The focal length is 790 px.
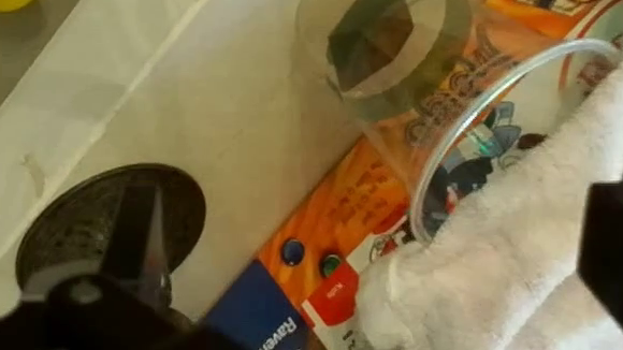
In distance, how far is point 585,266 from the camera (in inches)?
6.62

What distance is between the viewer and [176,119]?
33.4 centimetres

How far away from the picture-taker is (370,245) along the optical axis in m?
0.375

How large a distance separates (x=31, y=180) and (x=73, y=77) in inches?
1.90

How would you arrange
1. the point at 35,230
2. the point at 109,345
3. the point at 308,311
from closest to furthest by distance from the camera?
the point at 109,345, the point at 35,230, the point at 308,311

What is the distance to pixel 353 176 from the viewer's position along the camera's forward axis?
0.412m

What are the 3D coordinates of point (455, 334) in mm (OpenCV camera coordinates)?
(50, 56, 290)

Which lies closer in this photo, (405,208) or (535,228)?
(535,228)

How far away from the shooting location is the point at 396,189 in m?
0.392

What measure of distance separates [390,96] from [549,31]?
11.9 centimetres

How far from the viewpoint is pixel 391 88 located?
30.2 cm

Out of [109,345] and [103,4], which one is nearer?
[109,345]

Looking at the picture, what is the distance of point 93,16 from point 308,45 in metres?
0.096

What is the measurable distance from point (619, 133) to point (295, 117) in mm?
148

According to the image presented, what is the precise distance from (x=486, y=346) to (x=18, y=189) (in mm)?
200

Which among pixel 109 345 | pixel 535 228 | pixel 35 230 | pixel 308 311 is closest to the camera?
pixel 109 345

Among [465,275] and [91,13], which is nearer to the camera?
[465,275]

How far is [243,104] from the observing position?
1.154 feet

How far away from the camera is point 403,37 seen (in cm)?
29.8

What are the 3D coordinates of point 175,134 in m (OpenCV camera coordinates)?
(-0.060, -0.018, 0.340)

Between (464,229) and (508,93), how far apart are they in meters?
0.073

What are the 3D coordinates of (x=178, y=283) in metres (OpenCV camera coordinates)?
(-0.070, 0.057, 0.417)

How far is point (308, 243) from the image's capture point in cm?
41.7
